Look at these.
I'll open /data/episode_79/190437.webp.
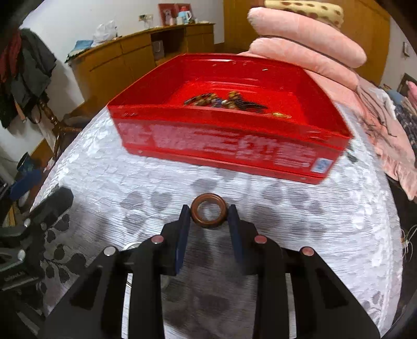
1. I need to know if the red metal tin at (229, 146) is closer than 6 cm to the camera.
no
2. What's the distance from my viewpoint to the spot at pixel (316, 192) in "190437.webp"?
approximately 14.0 cm
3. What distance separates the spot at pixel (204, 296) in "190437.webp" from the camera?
approximately 9.2 cm
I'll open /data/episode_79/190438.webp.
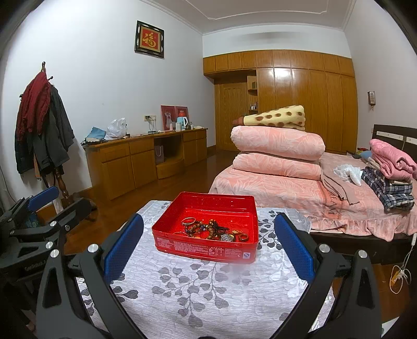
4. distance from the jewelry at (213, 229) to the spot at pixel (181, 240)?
approximately 13.2 cm
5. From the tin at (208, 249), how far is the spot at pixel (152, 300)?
approximately 16.7 cm
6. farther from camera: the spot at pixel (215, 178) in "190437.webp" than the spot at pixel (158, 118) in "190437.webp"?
yes
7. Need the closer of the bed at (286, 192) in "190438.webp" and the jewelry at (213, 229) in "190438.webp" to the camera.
the jewelry
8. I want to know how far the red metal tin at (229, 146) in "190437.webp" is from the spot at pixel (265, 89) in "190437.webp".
approximately 22.3 cm
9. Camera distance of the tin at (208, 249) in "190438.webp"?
approximately 31.8 cm
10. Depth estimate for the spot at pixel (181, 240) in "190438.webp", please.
approximately 32.5 cm
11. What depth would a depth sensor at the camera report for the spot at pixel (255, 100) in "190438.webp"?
approximately 330.9 cm
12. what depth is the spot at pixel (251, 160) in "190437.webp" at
approximately 14.3 cm
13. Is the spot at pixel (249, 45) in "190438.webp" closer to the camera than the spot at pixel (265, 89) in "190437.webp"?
no
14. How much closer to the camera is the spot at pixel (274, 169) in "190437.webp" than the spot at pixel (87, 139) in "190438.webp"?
113.9 cm
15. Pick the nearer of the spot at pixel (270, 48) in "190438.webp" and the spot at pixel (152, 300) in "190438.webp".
the spot at pixel (152, 300) in "190438.webp"
